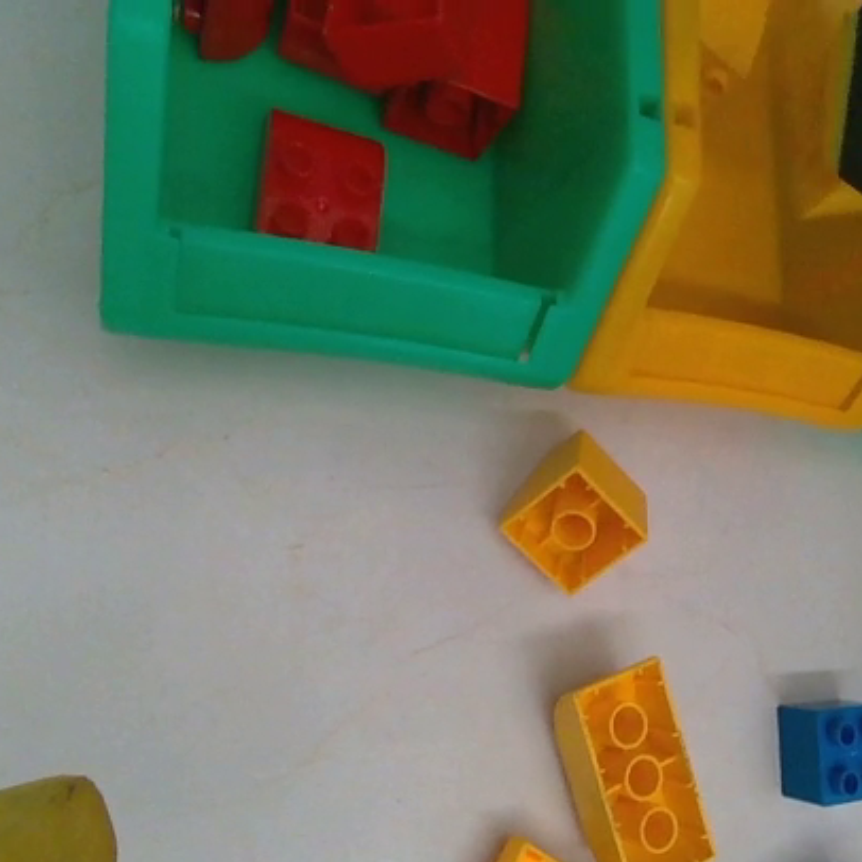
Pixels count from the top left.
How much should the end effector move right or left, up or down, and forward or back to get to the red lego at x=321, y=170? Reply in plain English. To get to the red lego at x=321, y=170: 5.4 cm to the left, 5.7 cm up and 17.0 cm forward.
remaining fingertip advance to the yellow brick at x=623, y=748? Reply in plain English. I'd say 12.1 cm.
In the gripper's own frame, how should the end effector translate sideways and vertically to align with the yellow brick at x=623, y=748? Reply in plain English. Aligning the claw with the yellow brick at x=623, y=748 in the gripper's frame takes 3.0 cm to the right and 9.8 cm down.
